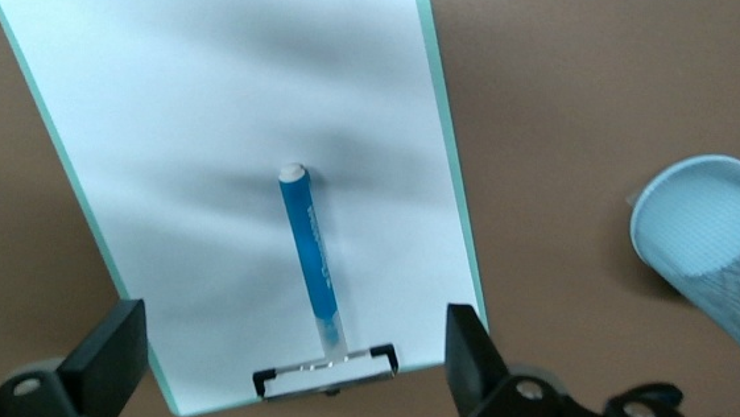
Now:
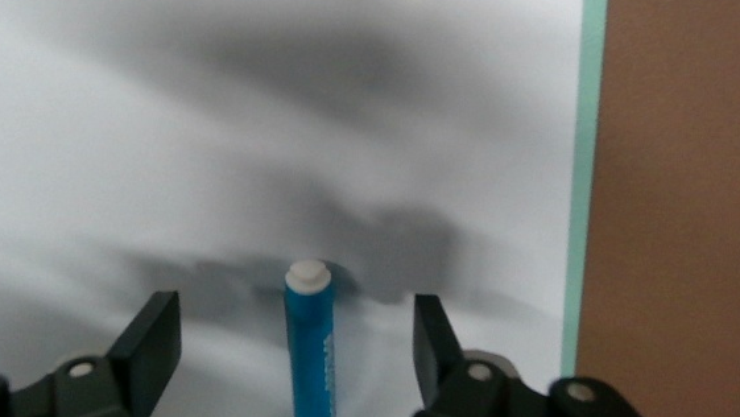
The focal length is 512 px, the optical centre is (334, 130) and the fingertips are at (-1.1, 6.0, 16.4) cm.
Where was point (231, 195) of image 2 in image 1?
[239, 132]
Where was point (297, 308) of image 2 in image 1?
[287, 191]
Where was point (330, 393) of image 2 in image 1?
[318, 243]
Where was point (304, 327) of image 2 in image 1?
[293, 202]
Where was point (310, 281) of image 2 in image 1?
[292, 175]
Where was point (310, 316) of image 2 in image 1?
[296, 195]
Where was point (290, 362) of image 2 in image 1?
[290, 225]
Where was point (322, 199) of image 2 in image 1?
[292, 127]
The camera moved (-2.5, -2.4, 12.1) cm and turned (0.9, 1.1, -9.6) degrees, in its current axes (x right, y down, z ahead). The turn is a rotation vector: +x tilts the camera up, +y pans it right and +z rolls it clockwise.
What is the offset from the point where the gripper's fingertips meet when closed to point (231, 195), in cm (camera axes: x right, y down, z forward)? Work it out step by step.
Same point in image 1: (239, 132)
Lens distortion: small
Corrected for the turn = (239, 132) rotated by (-0.9, -1.1, 9.6) degrees = (229, 123)
Parallax in y = 123 − 195 = -72 px
Pixels from centre = 123 − 130 = -7 px
Depth = (focal length × move down − pixels from centre × move ahead) / parallax = (512 × (-2.4) − (-7) × 12.1) / (-72) = (-1228.8 − (-84.7)) / (-72) = -1144.1 / (-72) = 15.9 cm
Right of the camera = (x − centre x) × depth / focal length = (231 − 334) × 15.9 / 512 = -3.2 cm
Down from the camera = (y − centre y) × depth / focal length = (195 − 130) × 15.9 / 512 = 2.0 cm
Offset = (right, down, depth) − fingertips = (-3.2, 2.0, 15.9) − (-1.1, 6.0, 16.4) = (-2.1, -4.0, -0.5) cm
Is that point where the fingertips would close? no
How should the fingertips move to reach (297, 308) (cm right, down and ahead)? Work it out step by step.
Same point in image 1: (287, 191)
Lens distortion: small
Corrected for the turn = (287, 191) rotated by (-0.9, -1.1, 9.6) degrees = (267, 190)
Parallax in y = 190 − 308 = -118 px
Pixels from centre = 190 − 130 = 60 px
Depth = (focal length × move down − pixels from centre × move ahead) / parallax = (512 × (-2.4) − 60 × 12.1) / (-118) = (-1228.8 − 726) / (-118) = -1954.8 / (-118) = 16.6 cm
Right of the camera = (x − centre x) × depth / focal length = (297 − 334) × 16.6 / 512 = -1.2 cm
Down from the camera = (y − centre y) × depth / focal length = (308 − 130) × 16.6 / 512 = 5.8 cm
Offset = (right, down, depth) − fingertips = (-1.2, 5.8, 16.6) − (-1.1, 6.0, 16.4) = (-0.1, -0.2, 0.2) cm
Is that point where the fingertips would close? yes
